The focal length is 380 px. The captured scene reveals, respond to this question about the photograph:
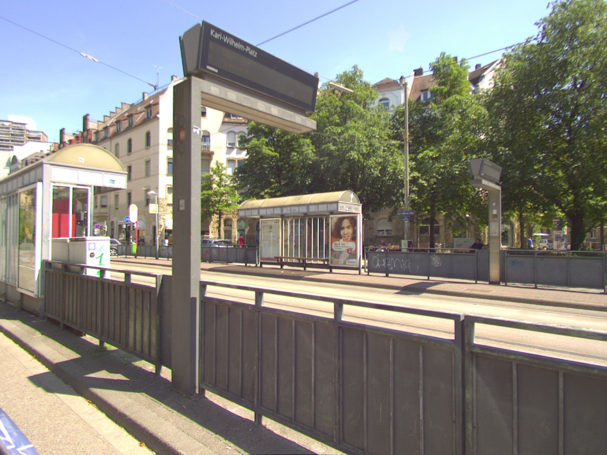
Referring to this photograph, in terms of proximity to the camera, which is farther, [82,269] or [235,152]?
[235,152]

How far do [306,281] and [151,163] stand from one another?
3795 centimetres

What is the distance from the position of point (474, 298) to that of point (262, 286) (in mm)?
5962

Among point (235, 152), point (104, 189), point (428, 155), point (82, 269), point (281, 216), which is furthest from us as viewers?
point (235, 152)

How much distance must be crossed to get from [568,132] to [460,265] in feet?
33.2

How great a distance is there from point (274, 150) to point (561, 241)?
3717cm

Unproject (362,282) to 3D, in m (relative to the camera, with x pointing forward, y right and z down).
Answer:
(11.19, 1.73, 1.57)

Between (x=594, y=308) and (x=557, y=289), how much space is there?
6.73ft

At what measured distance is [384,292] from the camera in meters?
10.2

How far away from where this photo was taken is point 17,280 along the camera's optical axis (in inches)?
283

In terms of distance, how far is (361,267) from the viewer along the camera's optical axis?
1337 centimetres

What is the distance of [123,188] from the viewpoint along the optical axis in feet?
23.2

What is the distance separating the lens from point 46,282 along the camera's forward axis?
19.3 ft

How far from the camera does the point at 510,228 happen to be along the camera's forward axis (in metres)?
41.5

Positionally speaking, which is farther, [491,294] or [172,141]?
[491,294]

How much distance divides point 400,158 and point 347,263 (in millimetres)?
13447

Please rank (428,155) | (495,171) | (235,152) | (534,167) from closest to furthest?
1. (495,171)
2. (534,167)
3. (428,155)
4. (235,152)

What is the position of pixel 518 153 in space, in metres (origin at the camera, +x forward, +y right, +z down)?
(17.21, 9.63, -3.22)

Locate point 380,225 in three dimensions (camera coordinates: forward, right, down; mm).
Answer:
(43848, 8862, -230)

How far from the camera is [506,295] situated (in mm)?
8704

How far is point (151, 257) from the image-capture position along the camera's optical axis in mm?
23568

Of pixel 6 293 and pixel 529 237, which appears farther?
pixel 529 237

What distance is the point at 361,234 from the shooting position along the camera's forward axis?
13443mm
